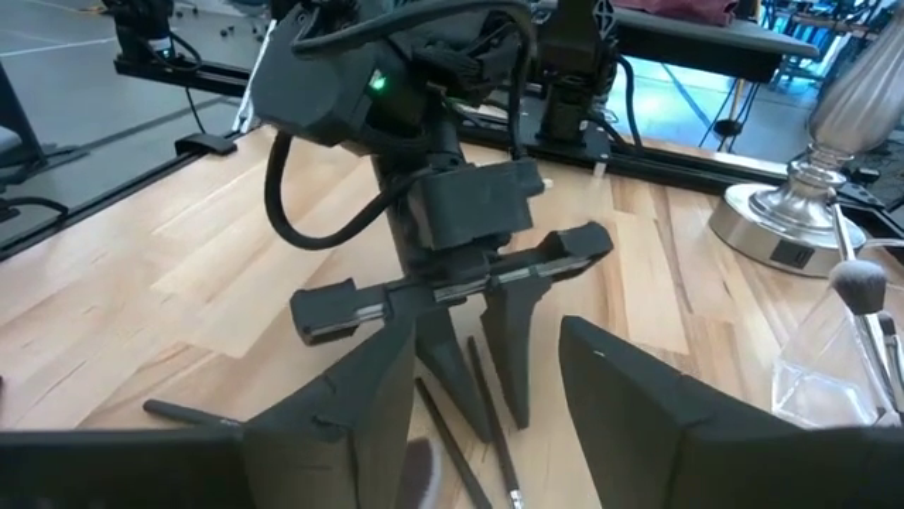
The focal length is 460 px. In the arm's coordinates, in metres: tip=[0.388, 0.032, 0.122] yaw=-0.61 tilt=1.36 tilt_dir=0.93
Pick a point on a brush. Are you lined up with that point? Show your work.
Brush: pixel (858, 280)
Where the gripper would land, going straight down: below the image
Offset right in the image ≈ 0.199 m
Offset up in the image ≈ 0.101 m
Image right, in the arm's axes = (cos(yaw), sin(yaw)) = (cos(-0.61), sin(-0.61)) = (0.820, -0.573)
Image up, in the arm's axes = (-sin(yaw), cos(yaw)) = (0.573, 0.820)
Move = offset right × image right + offset up × image up = 0.199 × (0.820, -0.573) + 0.101 × (0.573, 0.820) = (0.221, -0.031) m
Target = tip + move = (0.388, 0.032) + (0.221, -0.031) = (0.609, 0.001) m
Length of the move = √(0.221² + (-0.031)²) = 0.223 m
Lined up (within 0.02 m)? 0.223 ≥ 0.02, so no
